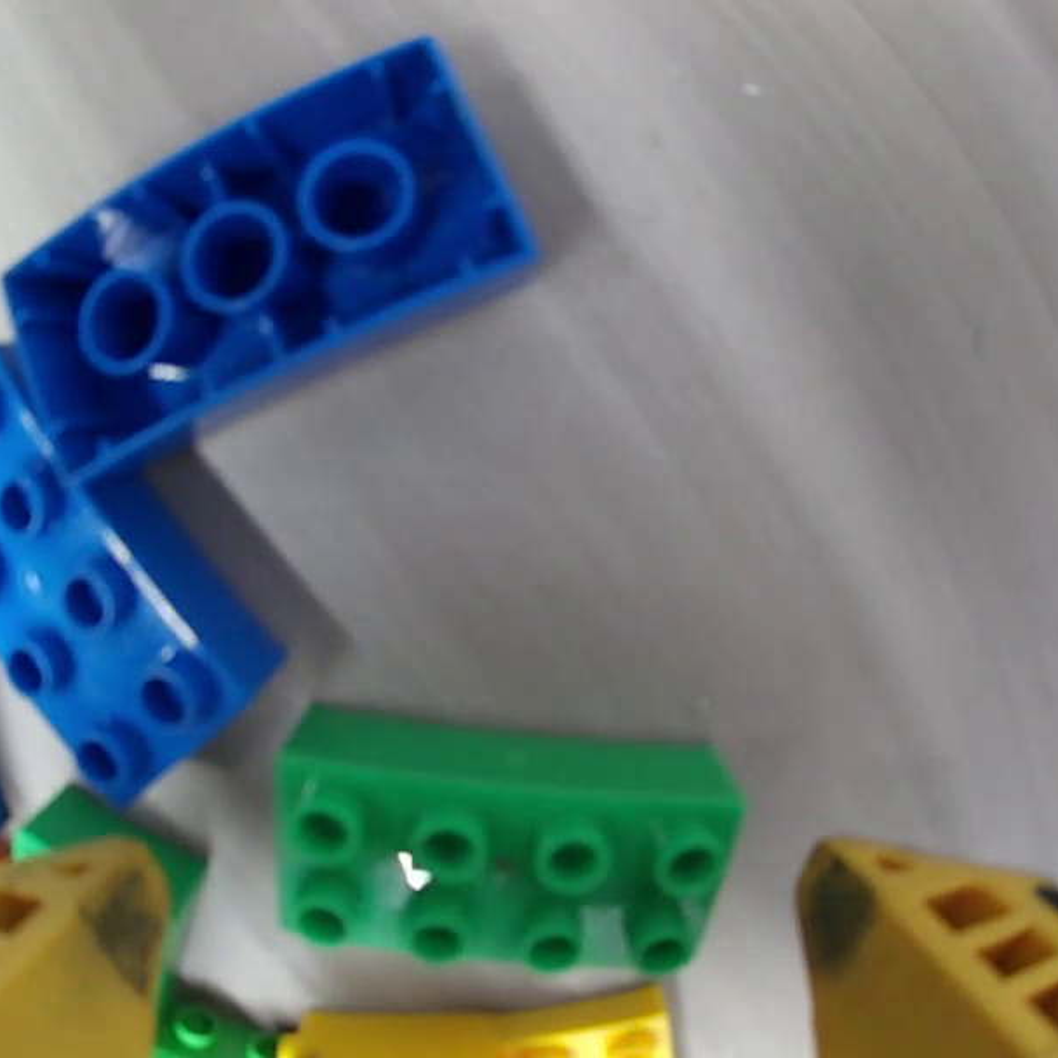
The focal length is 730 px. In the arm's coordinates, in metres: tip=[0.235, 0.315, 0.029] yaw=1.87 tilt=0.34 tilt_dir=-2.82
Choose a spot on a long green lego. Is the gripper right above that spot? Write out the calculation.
Long green lego: at (441, 843)
Where the gripper would land: (505, 890)
Offset right in the image ≈ -0.009 m
Offset up in the image ≈ 0.008 m
Image right, in the arm's axes = (cos(yaw), sin(yaw)) = (cos(1.87), sin(1.87)) = (-0.295, 0.956)
Image up, in the arm's axes = (-sin(yaw), cos(yaw)) = (-0.956, -0.295)
Move = offset right * image right + offset up * image up = -0.009 * (-0.295, 0.956) + 0.008 * (-0.956, -0.295) = (-0.005, -0.011) m
New position = tip + move = (0.235, 0.315) + (-0.005, -0.011) = (0.230, 0.304) m
Distance to move = sqrt((-0.005)^2 + (-0.011)^2) = 0.012 m
Lined up (within 0.02 m)? 0.012 < 0.02, so yes
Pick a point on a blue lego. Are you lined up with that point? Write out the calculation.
Blue lego: at (87, 589)
Where the gripper would land: (505, 890)
Offset right in the image ≈ -0.056 m
Offset up in the image ≈ 0.041 m
Image right, in the arm's axes = (cos(yaw), sin(yaw)) = (cos(1.87), sin(1.87)) = (-0.295, 0.956)
Image up, in the arm's axes = (-sin(yaw), cos(yaw)) = (-0.956, -0.295)
Move = offset right * image right + offset up * image up = -0.056 * (-0.295, 0.956) + 0.041 * (-0.956, -0.295) = (-0.023, -0.066) m
New position = tip + move = (0.235, 0.315) + (-0.023, -0.066) = (0.212, 0.249) m
Distance to move = sqrt((-0.023)^2 + (-0.066)^2) = 0.070 m
Lined up (within 0.02 m)? 0.070 >= 0.02, so no
